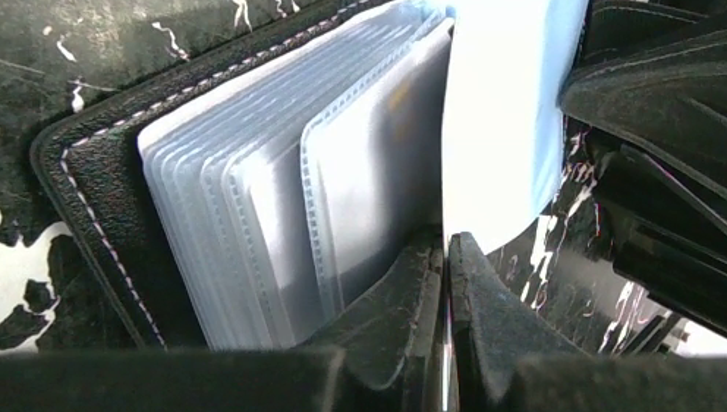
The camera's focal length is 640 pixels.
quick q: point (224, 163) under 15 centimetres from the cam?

Yes.

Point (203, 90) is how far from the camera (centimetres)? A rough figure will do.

Roughly 11 centimetres from the viewpoint.

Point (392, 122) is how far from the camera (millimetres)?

Roughly 123 millimetres from the viewpoint.

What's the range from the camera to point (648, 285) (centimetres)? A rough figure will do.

31 centimetres from the camera.

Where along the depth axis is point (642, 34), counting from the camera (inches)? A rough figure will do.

Around 8 inches.

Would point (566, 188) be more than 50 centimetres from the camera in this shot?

No.

